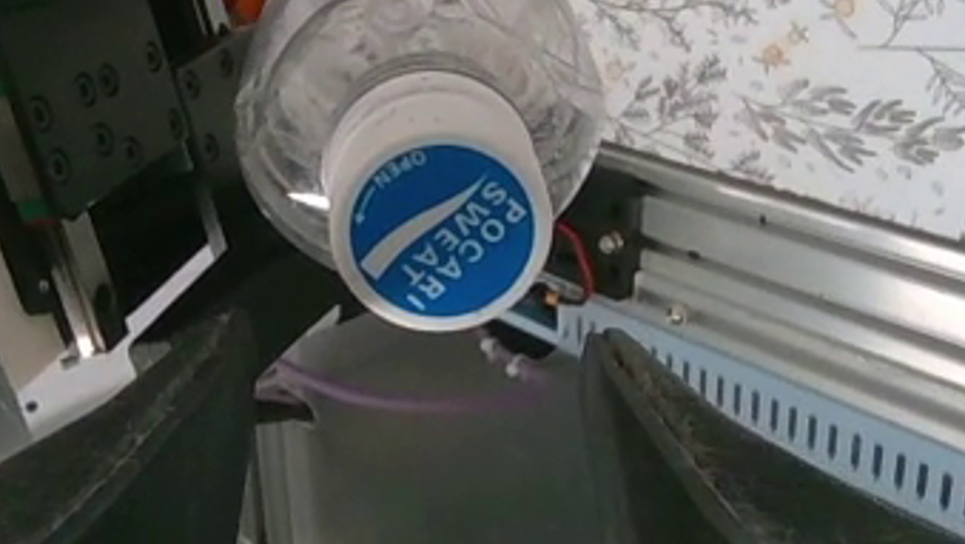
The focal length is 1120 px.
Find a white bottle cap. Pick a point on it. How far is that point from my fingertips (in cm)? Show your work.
Where the fingertips would meet: at (413, 342), depth ≈ 14.9 cm
White bottle cap: at (431, 172), depth ≈ 17.1 cm
Forward = object depth - fingertip depth = 17.1 - 14.9 = 2.2 cm
Right of the fingertips ≈ 0.2 cm
Down from the fingertips ≈ -2.3 cm
Straight-line distance = √(forward² + right² + down²) = √(2.2² + 0.2² + (-2.3)²) = 3.2 cm
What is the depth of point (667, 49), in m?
0.553
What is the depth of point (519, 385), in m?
0.713
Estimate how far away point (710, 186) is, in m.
0.553
